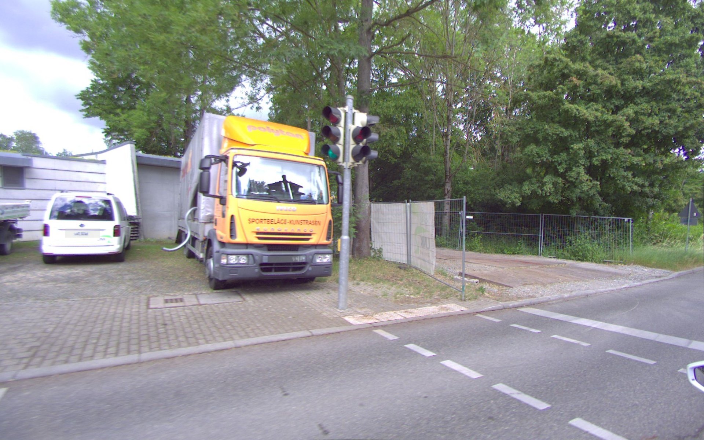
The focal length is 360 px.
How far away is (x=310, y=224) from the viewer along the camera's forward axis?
6.94m

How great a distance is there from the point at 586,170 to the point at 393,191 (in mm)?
13595

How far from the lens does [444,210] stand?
18548 mm

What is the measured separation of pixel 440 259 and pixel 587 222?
30.3 feet

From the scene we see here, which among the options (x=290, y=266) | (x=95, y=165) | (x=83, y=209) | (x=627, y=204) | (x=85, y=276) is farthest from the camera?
(x=627, y=204)

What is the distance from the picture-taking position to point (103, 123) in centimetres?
2341

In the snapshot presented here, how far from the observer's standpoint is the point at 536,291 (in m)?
8.28

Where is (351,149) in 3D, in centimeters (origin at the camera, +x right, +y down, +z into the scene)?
(-5, -112, 569)

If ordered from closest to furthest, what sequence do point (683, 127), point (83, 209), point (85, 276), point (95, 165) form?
point (85, 276) → point (83, 209) → point (683, 127) → point (95, 165)

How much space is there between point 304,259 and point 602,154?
41.9 feet

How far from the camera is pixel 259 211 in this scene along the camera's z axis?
6.46 m

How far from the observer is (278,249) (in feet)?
21.4

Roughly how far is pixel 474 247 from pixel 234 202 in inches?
509

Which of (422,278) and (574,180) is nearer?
(422,278)

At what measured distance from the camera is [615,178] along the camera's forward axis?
47.8 ft

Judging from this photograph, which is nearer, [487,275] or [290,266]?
[290,266]

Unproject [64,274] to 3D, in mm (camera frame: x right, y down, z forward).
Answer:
(-6208, 1070, 7733)

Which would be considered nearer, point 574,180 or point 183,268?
point 183,268

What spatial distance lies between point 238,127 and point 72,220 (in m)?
5.43

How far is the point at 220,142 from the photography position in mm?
7448

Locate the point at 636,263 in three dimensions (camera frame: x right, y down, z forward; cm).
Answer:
(1103, 152, 1412)

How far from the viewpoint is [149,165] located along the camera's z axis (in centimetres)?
1644

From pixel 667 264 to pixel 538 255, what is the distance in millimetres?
4662
